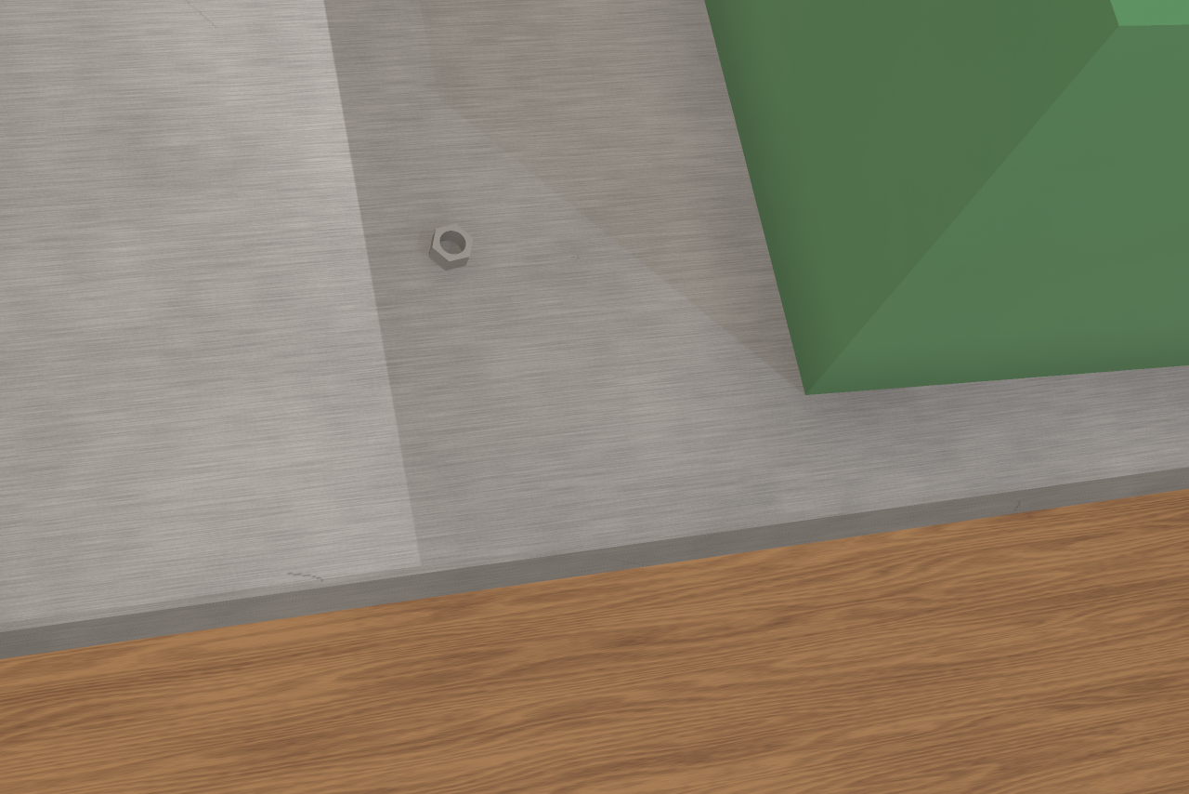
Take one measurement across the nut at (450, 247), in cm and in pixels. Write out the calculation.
True span ~ 1.6 cm
Endpoints: (446, 270), (455, 224)
Span in the image = sqrt((455 - 446)**2 + (270 - 224)**2) = 47 px
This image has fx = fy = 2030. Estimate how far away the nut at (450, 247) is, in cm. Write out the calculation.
Distance = focal length * true span / span in the image = 2030 * 1.6 / 47 = 69.1 cm
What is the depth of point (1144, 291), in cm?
66.8
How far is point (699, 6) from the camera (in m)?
0.753
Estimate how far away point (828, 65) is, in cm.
65.9
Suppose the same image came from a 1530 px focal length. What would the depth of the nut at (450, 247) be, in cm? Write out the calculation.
Distance = focal length * true span / span in the image = 1530 * 1.6 / 47 = 52.1 cm
